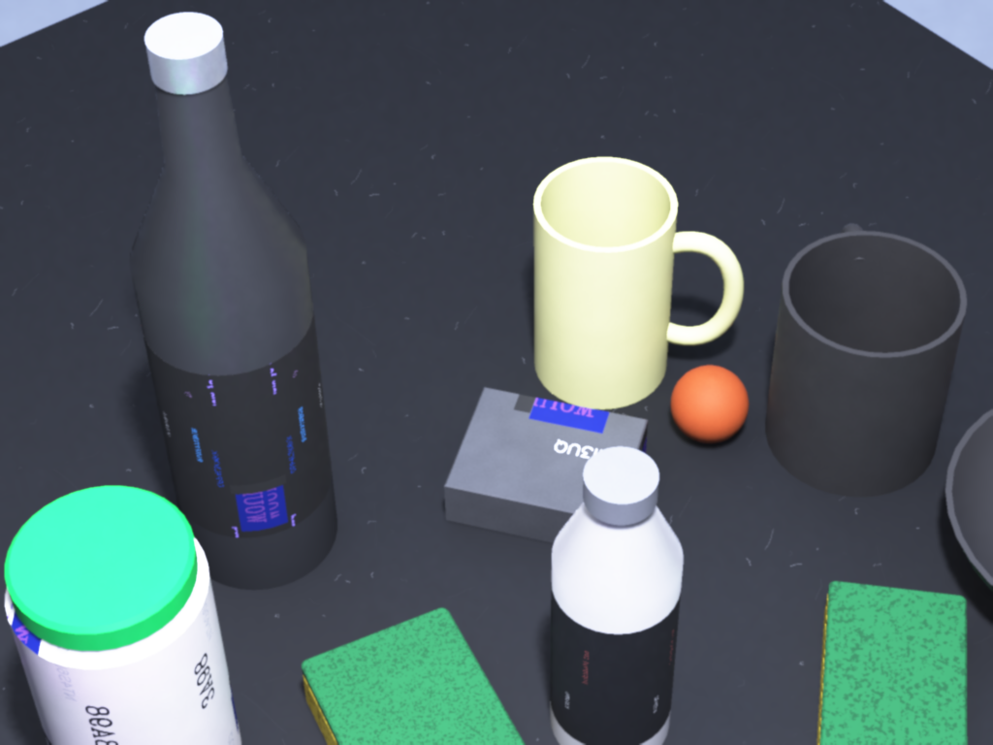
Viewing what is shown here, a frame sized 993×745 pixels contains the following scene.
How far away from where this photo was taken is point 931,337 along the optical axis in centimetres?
99.9

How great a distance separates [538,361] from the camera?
3.433 ft

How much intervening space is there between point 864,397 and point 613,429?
128 millimetres

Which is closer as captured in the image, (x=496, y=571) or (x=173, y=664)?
(x=173, y=664)

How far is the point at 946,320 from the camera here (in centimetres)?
97.7

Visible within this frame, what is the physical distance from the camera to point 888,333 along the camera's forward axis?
102.3 cm

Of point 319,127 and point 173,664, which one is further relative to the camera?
point 319,127

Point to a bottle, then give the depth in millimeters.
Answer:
(615, 608), 802 millimeters

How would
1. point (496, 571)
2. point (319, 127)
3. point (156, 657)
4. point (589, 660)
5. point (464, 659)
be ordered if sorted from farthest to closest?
point (319, 127) → point (496, 571) → point (464, 659) → point (589, 660) → point (156, 657)

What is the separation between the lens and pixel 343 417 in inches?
40.85

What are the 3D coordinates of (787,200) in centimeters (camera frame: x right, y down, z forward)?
(16.9, -10.0, 115.2)

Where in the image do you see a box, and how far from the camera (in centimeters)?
(529,462), 97.8 centimeters

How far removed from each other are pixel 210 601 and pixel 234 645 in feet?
0.456

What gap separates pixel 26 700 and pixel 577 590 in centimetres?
28.1

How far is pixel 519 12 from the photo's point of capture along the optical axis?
128.4 cm

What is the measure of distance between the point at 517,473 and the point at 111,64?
0.449 meters

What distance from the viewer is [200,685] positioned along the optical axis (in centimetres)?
81.0

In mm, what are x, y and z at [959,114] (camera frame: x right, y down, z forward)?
(282, -157, 1204)

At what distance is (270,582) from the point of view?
0.956 metres
